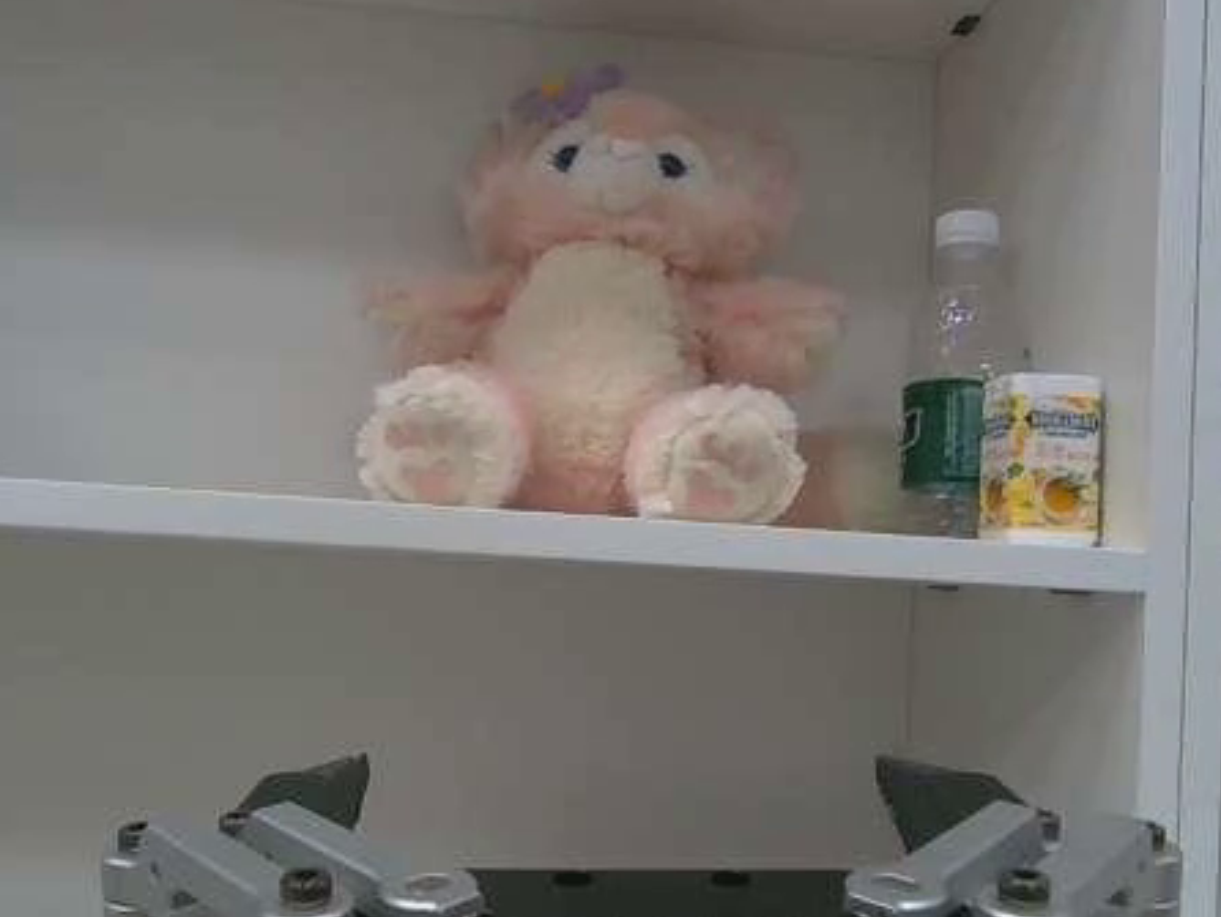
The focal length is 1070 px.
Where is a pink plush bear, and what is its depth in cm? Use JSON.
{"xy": [595, 373], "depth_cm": 52.5}
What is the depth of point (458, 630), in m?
0.657
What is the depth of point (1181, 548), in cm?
45.3
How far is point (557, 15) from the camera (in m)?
0.664
